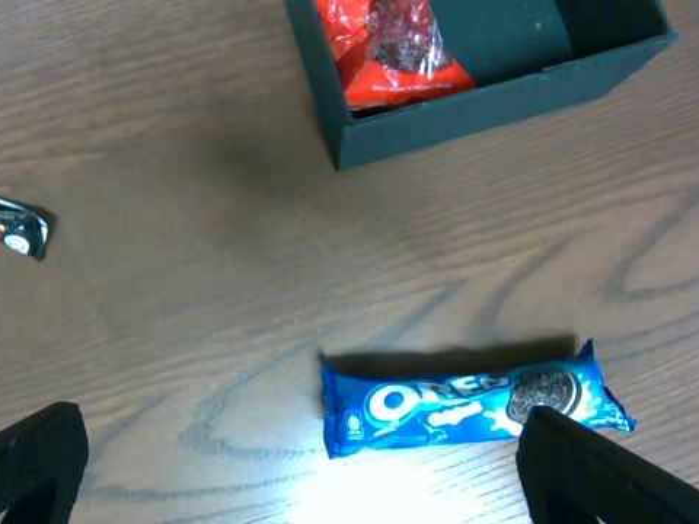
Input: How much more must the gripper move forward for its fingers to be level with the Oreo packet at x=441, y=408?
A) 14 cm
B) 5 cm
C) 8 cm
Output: A
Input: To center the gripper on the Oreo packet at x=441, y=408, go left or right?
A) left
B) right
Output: B
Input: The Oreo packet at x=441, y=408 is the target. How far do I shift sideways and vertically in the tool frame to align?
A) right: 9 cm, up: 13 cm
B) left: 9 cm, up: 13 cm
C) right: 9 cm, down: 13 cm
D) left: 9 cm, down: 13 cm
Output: C
